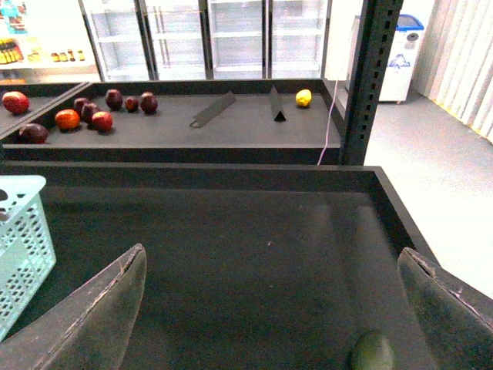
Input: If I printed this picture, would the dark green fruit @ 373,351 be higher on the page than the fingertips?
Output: no
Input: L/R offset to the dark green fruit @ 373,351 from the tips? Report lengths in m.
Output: right by 0.169 m
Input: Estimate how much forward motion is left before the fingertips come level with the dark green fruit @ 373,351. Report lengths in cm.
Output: 17.8 cm
